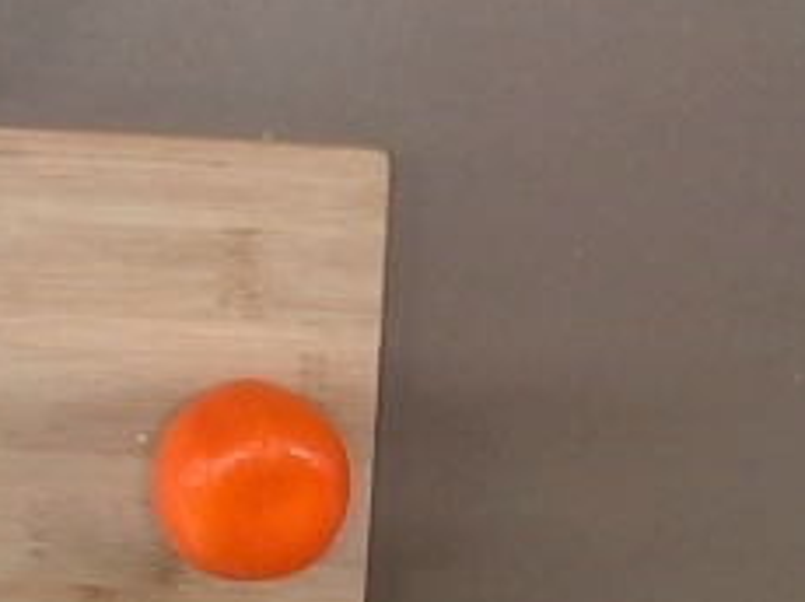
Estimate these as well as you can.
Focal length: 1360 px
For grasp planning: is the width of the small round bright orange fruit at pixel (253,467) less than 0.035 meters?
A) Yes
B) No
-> B)
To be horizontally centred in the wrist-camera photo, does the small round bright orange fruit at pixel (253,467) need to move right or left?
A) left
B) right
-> B)
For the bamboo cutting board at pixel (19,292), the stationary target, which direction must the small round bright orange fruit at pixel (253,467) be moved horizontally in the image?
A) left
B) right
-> A)
